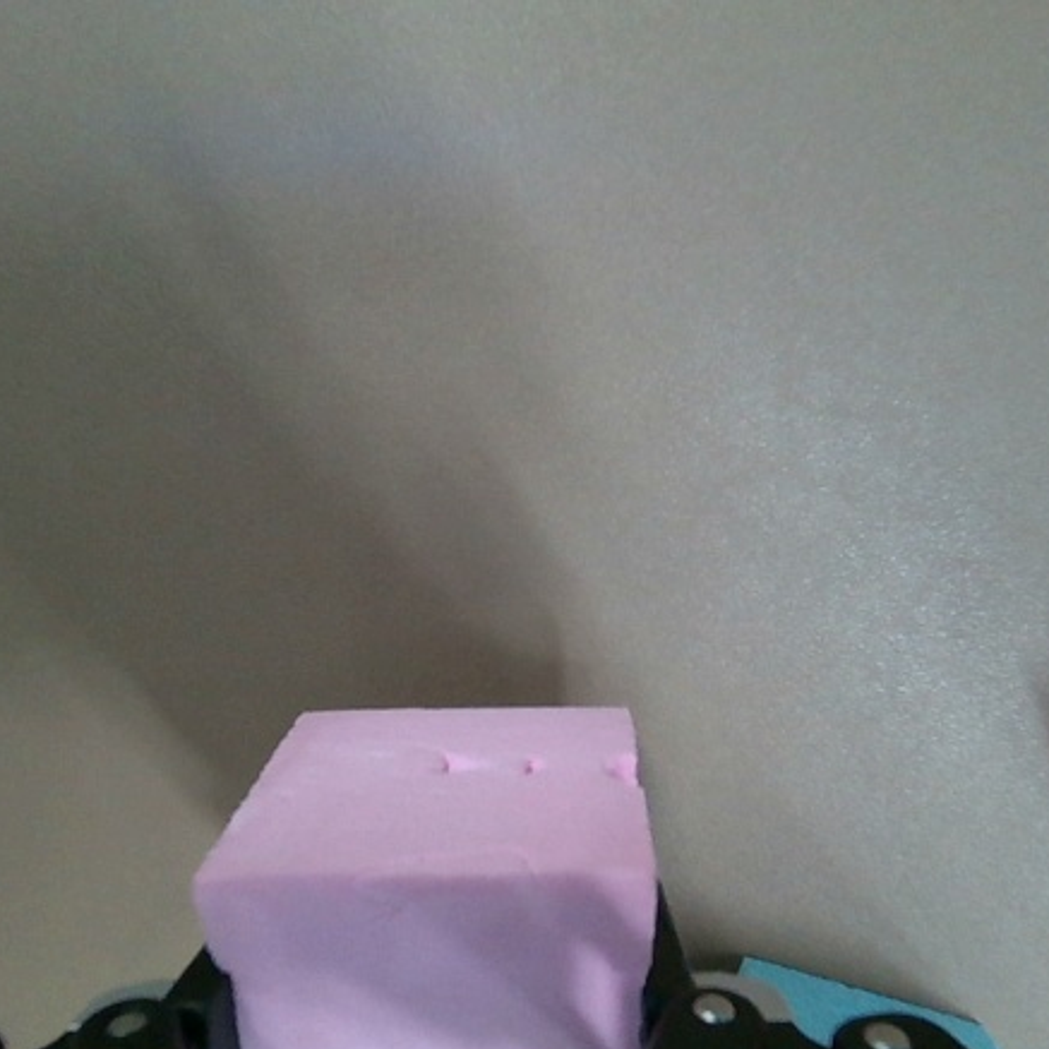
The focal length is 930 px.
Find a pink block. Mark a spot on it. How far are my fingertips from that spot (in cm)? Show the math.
Where the fingertips would meet: pixel (453, 918), depth ≈ 16.4 cm
Pink block: pixel (426, 894), depth ≈ 11.9 cm
Forward = object depth − fingertip depth = 11.9 − 16.4 = -4.5 cm
Right of the fingertips ≈ -0.1 cm
Down from the fingertips ≈ -1.9 cm
Straight-line distance = √(forward² + right² + down²) = √((-4.5)² + (-0.1)² + (-1.9)²) = 4.9 cm
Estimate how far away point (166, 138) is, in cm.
17.9
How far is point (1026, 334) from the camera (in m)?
0.179
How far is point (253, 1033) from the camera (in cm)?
12.6
